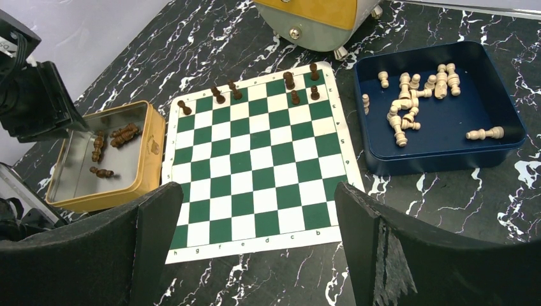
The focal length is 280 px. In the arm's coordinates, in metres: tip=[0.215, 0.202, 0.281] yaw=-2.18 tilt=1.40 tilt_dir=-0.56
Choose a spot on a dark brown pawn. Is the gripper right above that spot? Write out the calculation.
Dark brown pawn: at (314, 95)
Where the gripper would land: (315, 263)
Gap right in the picture ≈ 0.025 m
Gap up in the picture ≈ 0.276 m
Picture right, in the arm's axes = (cos(yaw), sin(yaw)) = (cos(-2.18), sin(-2.18)) = (-0.572, -0.820)
Picture up, in the arm's axes = (-sin(yaw), cos(yaw)) = (0.820, -0.572)
Move = gap right × picture right + gap up × picture up = 0.025 × (-0.572, -0.820) + 0.276 × (0.820, -0.572) = (0.212, -0.178) m
Target = tip + move = (0.215, 0.202) + (0.212, -0.178) = (0.427, 0.024) m
Length of the move = √(0.212² + (-0.178)²) = 0.277 m
Lined up (within 0.02 m)? 0.277 ≥ 0.02, so no
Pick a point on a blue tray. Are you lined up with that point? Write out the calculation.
Blue tray: at (442, 138)
Where the gripper would land: (315, 263)
Gap right in the picture ≈ 0.202 m
Gap up in the picture ≈ 0.162 m
Picture right, in the arm's axes = (cos(yaw), sin(yaw)) = (cos(-2.18), sin(-2.18)) = (-0.572, -0.820)
Picture up, in the arm's axes = (-sin(yaw), cos(yaw)) = (0.820, -0.572)
Move = gap right × picture right + gap up × picture up = 0.202 × (-0.572, -0.820) + 0.162 × (0.820, -0.572) = (0.017, -0.258) m
Target = tip + move = (0.215, 0.202) + (0.017, -0.258) = (0.232, -0.056) m
Length of the move = √(0.017² + (-0.258)²) = 0.259 m
Lined up (within 0.02 m)? 0.259 ≥ 0.02, so no
